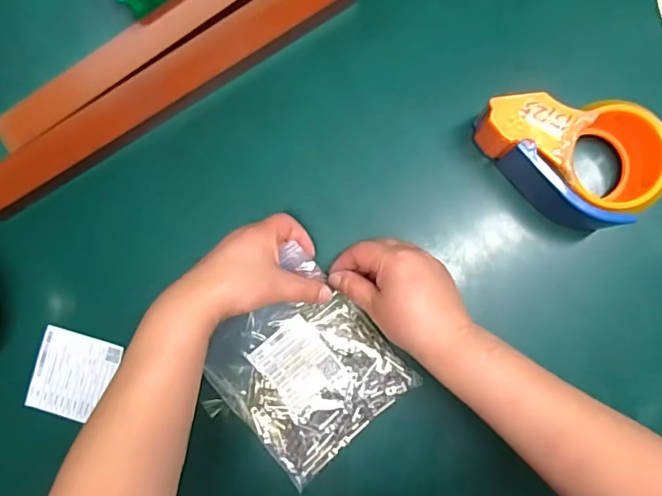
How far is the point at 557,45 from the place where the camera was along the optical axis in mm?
449

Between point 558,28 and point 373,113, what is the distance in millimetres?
177

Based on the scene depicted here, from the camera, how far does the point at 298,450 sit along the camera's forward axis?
1.386ft

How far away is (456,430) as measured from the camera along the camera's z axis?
425 millimetres

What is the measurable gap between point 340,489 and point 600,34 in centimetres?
46.2

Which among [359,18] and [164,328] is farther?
[359,18]

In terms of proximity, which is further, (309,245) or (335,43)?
(335,43)

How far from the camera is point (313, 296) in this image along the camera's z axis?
0.39 meters

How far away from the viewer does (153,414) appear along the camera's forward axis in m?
0.29

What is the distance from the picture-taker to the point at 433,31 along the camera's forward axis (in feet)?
1.50

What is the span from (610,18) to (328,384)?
0.41 metres

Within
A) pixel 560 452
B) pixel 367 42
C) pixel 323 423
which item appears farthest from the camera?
pixel 367 42

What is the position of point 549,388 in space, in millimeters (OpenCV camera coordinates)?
(136, 88, 312)

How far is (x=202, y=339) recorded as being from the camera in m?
0.33

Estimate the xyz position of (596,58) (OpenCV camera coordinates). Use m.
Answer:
(0.232, -0.166, 0.445)

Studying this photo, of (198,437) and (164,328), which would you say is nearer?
(164,328)

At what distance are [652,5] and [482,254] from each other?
262 millimetres

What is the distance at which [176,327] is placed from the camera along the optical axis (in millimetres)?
313

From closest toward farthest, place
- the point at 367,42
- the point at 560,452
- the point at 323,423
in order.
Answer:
the point at 560,452
the point at 323,423
the point at 367,42

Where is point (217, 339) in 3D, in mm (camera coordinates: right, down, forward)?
(-104, 84, 439)

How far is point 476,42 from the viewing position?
453mm

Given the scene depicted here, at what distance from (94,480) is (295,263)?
21.4 centimetres

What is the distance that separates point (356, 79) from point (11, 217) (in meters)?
0.36
